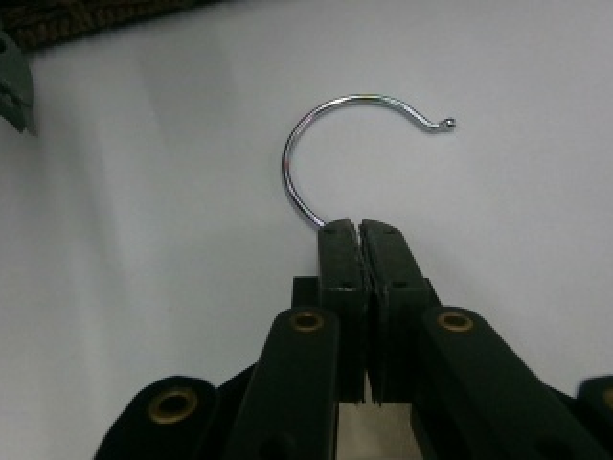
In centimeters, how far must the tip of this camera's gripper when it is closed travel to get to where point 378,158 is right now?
3.1

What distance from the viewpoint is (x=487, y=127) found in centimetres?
12.3

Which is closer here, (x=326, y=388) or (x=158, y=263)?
(x=326, y=388)

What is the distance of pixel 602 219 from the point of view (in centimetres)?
11.0

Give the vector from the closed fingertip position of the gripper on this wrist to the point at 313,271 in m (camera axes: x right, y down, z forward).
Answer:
(-0.011, 0.005, 0.001)

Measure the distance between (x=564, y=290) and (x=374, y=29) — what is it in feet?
0.330

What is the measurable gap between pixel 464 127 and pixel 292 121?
0.172ft

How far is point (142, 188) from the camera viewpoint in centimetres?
12.7

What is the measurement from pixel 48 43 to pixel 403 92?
0.126 meters

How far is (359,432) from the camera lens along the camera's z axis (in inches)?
3.75

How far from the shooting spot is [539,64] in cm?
12.9

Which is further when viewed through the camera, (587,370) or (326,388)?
(587,370)

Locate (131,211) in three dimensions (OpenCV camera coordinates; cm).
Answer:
(-5.1, -0.5, 12.4)

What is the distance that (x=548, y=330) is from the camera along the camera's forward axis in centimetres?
10.1

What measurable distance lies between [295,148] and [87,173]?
6.5 cm

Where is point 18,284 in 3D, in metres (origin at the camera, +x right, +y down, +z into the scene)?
(-0.081, 0.015, 0.119)

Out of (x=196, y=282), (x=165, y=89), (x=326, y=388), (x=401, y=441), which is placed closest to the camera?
(x=326, y=388)

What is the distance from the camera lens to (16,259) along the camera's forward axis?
4.81 inches

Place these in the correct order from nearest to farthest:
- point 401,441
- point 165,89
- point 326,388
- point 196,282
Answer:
point 326,388 → point 401,441 → point 196,282 → point 165,89

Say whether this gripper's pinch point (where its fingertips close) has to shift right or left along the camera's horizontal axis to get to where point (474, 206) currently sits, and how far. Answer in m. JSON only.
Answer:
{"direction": "right", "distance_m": 0.034}

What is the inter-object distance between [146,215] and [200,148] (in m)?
0.026

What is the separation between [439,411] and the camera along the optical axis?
0.061 m

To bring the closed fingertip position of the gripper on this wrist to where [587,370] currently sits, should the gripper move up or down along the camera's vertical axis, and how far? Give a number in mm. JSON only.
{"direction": "down", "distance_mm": 28}

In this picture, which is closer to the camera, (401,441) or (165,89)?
(401,441)

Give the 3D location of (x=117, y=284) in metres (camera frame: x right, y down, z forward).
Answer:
(-0.052, 0.015, 0.117)

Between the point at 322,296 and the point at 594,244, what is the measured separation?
0.270 ft

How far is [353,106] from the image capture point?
0.426 ft
